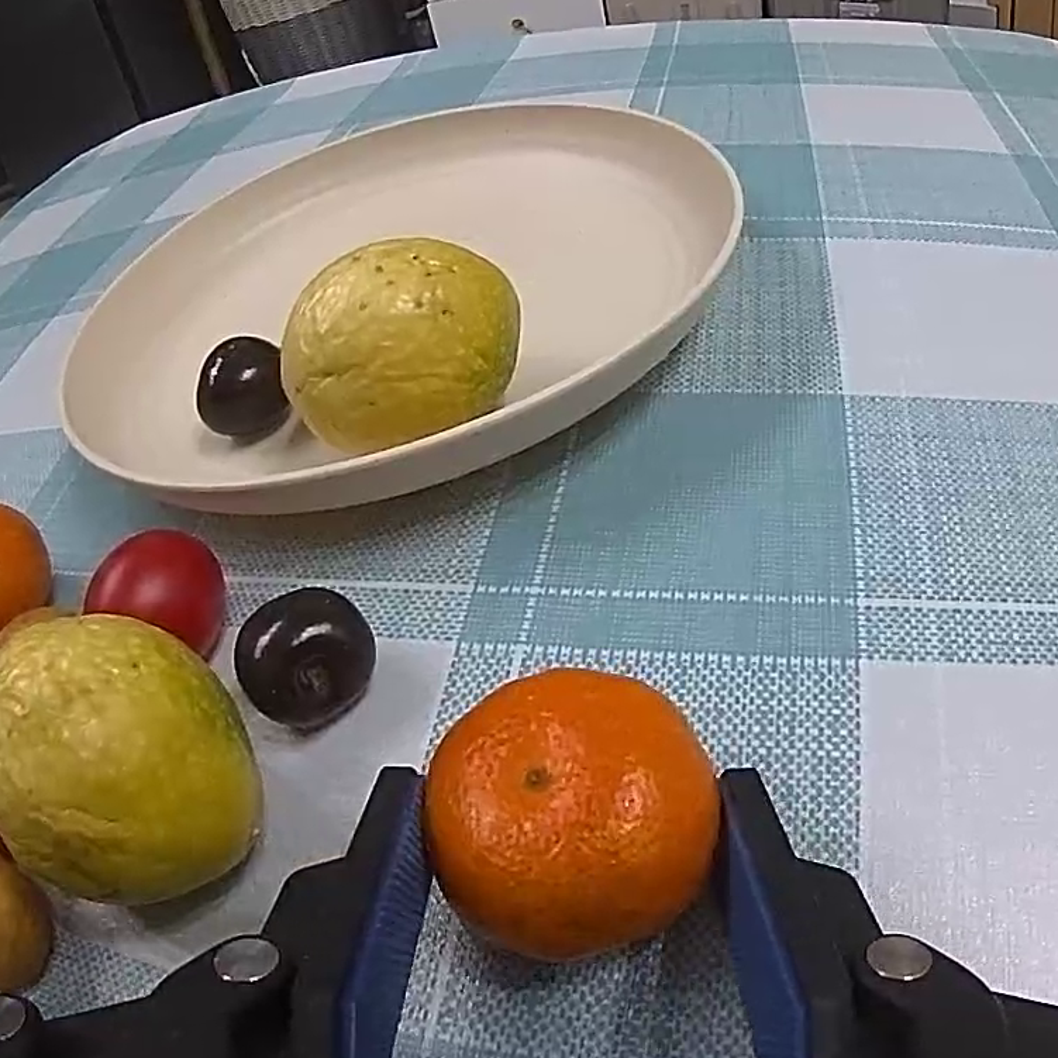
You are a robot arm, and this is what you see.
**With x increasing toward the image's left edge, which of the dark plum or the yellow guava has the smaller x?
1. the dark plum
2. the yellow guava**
2

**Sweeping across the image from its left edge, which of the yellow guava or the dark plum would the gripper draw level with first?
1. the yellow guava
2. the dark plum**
2

